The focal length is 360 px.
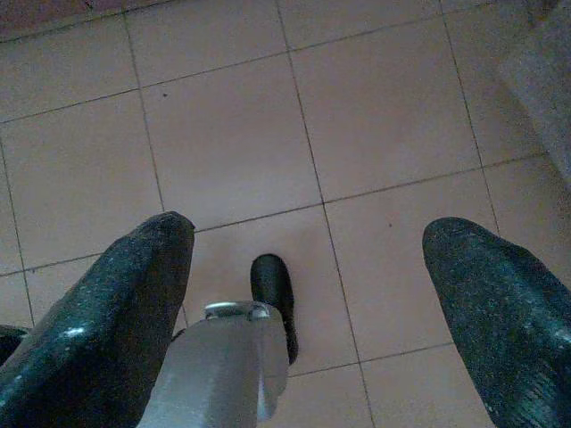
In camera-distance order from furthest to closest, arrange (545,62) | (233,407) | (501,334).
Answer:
(545,62) → (233,407) → (501,334)

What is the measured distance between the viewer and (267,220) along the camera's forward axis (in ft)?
2.153

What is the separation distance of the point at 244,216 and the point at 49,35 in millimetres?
516

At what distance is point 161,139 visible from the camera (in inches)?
26.51

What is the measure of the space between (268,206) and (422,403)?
17.95 inches

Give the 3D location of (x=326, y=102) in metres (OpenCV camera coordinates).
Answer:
(0.084, -0.193, 0.657)

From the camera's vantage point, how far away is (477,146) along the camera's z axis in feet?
2.102

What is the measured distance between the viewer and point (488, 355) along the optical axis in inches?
2.71

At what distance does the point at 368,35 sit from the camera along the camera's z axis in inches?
25.74

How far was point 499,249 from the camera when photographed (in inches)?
2.85

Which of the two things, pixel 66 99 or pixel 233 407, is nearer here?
pixel 233 407

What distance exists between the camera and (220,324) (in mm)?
268

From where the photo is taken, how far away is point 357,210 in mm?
649

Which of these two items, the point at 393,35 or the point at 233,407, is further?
the point at 393,35

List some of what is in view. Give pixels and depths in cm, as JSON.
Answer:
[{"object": "pink floor tiles", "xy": [224, 134], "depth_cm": 66.6}]

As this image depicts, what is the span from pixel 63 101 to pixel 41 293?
373 millimetres

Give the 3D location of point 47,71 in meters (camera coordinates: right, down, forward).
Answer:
(-0.452, -0.262, 0.686)

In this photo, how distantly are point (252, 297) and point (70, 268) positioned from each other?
0.352 meters
